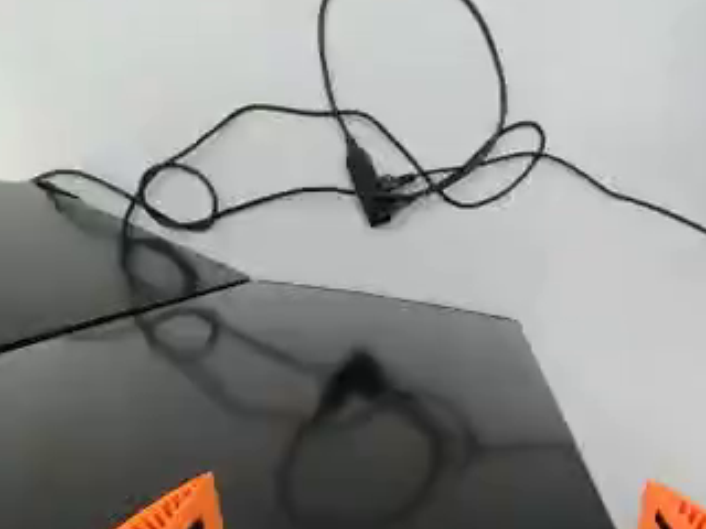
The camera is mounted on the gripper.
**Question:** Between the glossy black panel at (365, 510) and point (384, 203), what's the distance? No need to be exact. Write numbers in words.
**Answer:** twenty-seven inches

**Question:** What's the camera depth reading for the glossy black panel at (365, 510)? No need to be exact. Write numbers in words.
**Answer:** ten inches

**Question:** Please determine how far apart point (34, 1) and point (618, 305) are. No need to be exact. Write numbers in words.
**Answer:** forty-three inches

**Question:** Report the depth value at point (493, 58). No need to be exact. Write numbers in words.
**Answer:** thirty-five inches

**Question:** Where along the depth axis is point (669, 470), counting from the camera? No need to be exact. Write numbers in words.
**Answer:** thirty-four inches

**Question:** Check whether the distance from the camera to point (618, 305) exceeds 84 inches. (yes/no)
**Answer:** no

